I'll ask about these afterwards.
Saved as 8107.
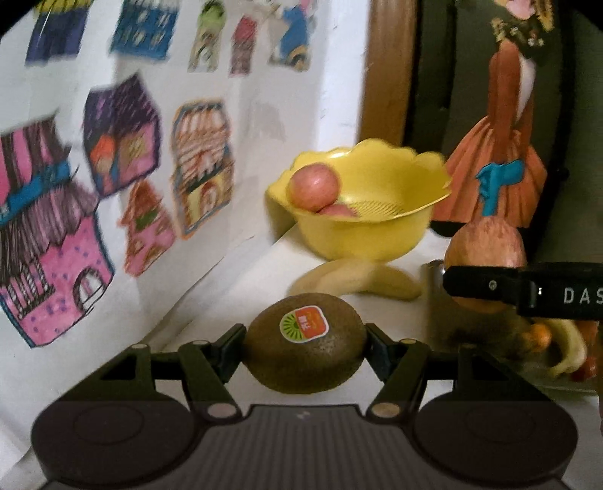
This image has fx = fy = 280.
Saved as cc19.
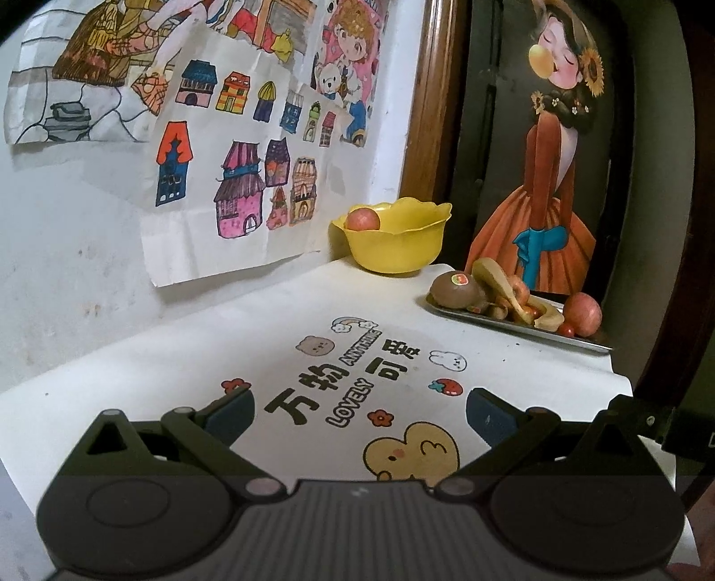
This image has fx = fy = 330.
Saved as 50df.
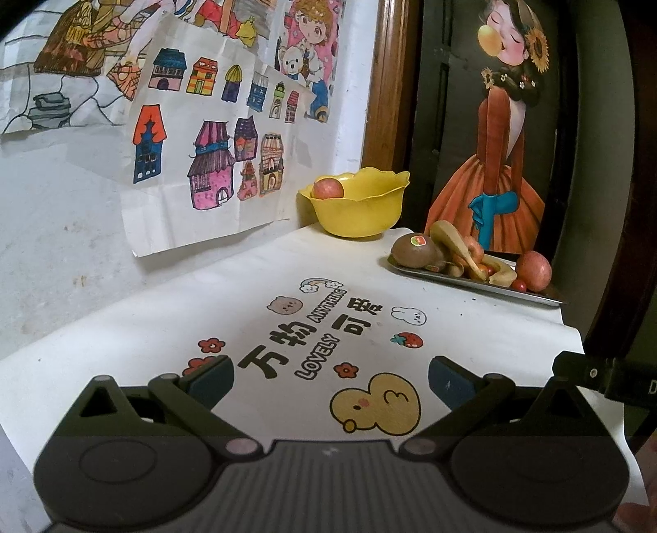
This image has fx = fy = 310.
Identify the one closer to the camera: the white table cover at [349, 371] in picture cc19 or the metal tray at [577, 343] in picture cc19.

The nearer one is the white table cover.

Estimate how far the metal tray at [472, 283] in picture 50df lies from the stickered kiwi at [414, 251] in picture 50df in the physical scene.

Roughly 9.6 centimetres.

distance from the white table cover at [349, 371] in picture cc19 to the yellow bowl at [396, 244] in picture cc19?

Around 29.9 centimetres, point to point.

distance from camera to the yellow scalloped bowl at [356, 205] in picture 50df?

Approximately 50.9 centimetres.

